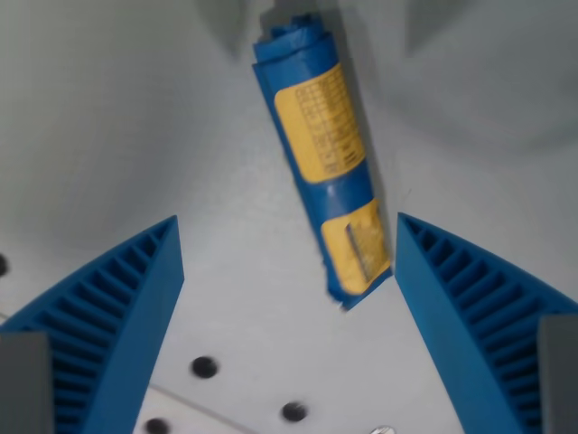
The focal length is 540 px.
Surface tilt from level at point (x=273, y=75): 34°
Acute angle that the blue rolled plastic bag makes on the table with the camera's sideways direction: 72°
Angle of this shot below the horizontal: 66°
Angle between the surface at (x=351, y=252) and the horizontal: 1°
